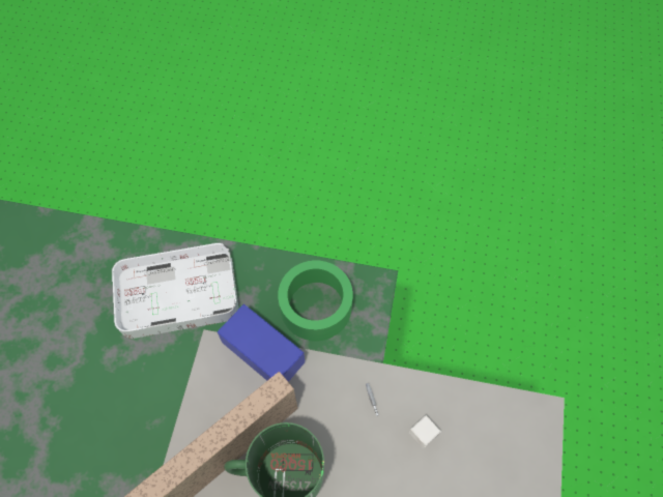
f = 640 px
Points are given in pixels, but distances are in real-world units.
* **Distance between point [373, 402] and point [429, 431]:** 3.2 inches
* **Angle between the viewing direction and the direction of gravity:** 27 deg
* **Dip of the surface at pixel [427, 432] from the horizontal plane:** 0 deg
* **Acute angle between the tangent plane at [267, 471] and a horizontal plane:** 0 deg
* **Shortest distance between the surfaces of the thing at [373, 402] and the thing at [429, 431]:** 1.7 inches
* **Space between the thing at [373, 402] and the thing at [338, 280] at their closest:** 3.2 inches
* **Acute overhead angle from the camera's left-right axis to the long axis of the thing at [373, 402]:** 74 deg
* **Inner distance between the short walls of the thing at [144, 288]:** 6.4 inches
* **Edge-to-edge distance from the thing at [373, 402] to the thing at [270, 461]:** 3.6 inches
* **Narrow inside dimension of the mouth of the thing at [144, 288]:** 4.2 inches
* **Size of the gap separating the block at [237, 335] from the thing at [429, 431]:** 6.5 inches
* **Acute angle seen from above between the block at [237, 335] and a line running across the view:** 39 deg
